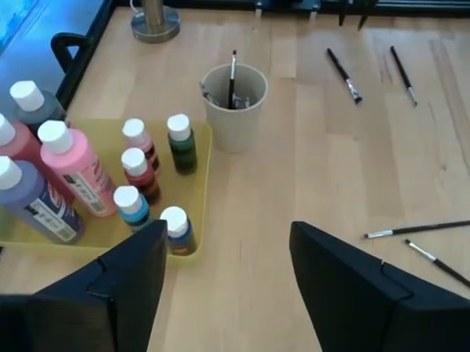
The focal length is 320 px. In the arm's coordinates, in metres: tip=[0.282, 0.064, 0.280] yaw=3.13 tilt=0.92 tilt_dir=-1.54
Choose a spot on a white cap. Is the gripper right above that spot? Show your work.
White cap: pixel (1, 171)
Spot straight below the gripper: (222, 336)
Error right in the picture ≈ -0.198 m
Error up in the picture ≈ 0.119 m
Picture right, in the arm's axes = (cos(yaw), sin(yaw)) = (cos(3.13), sin(3.13)) = (-1.000, 0.012)
Picture up, in the arm's axes = (-sin(yaw), cos(yaw)) = (-0.012, -1.000)
Move = error right · picture right + error up · picture up = -0.198 · (-1.000, 0.012) + 0.119 · (-0.012, -1.000) = (0.197, -0.121) m
Goal = tip + move = (0.282, 0.064) + (0.197, -0.121) = (0.479, -0.057) m
Distance to move = √(0.197² + (-0.121)²) = 0.231 m
Lined up (within 0.02 m)? 0.231 ≥ 0.02, so no
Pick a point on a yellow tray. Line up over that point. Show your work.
Yellow tray: pixel (10, 233)
Spot straight below the gripper: (222, 336)
Error right in the picture ≈ -0.254 m
Error up in the picture ≈ 0.109 m
Picture right, in the arm's axes = (cos(yaw), sin(yaw)) = (cos(3.13), sin(3.13)) = (-1.000, 0.012)
Picture up, in the arm's axes = (-sin(yaw), cos(yaw)) = (-0.012, -1.000)
Move = error right · picture right + error up · picture up = -0.254 · (-1.000, 0.012) + 0.109 · (-0.012, -1.000) = (0.253, -0.112) m
Goal = tip + move = (0.282, 0.064) + (0.253, -0.112) = (0.535, -0.048) m
Distance to move = √(0.253² + (-0.112)²) = 0.277 m
Lined up before moving (within 0.02 m)? 0.277 ≥ 0.02, so no
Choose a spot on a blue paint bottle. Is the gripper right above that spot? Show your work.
Blue paint bottle: pixel (133, 209)
Spot straight below the gripper: (222, 336)
Error right in the picture ≈ -0.091 m
Error up in the picture ≈ 0.113 m
Picture right, in the arm's axes = (cos(yaw), sin(yaw)) = (cos(3.13), sin(3.13)) = (-1.000, 0.012)
Picture up, in the arm's axes = (-sin(yaw), cos(yaw)) = (-0.012, -1.000)
Move = error right · picture right + error up · picture up = -0.091 · (-1.000, 0.012) + 0.113 · (-0.012, -1.000) = (0.090, -0.114) m
Goal = tip + move = (0.282, 0.064) + (0.090, -0.114) = (0.372, -0.050) m
Distance to move = √(0.090² + (-0.114)²) = 0.145 m
Lined up (within 0.02 m)? 0.145 ≥ 0.02, so no
